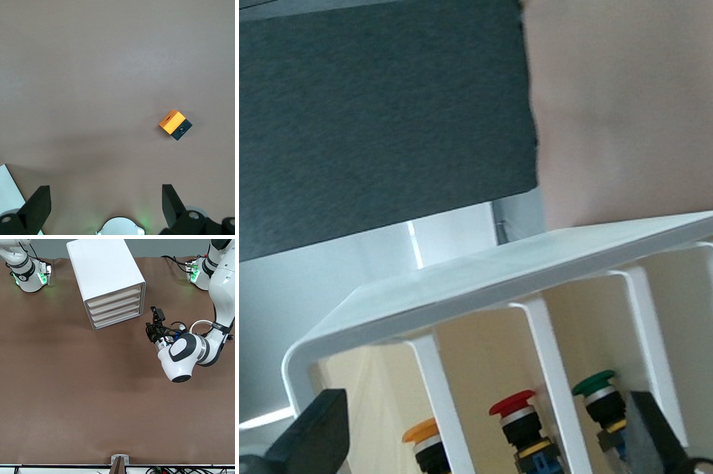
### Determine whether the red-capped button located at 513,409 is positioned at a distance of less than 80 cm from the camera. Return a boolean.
true

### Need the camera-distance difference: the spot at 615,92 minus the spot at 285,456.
about 31.9 cm

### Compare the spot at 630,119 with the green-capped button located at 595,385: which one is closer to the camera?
the green-capped button located at 595,385

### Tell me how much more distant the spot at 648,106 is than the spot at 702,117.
about 6.5 cm

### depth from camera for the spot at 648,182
about 41.7 cm

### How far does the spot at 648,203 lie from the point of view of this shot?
about 42.8 cm

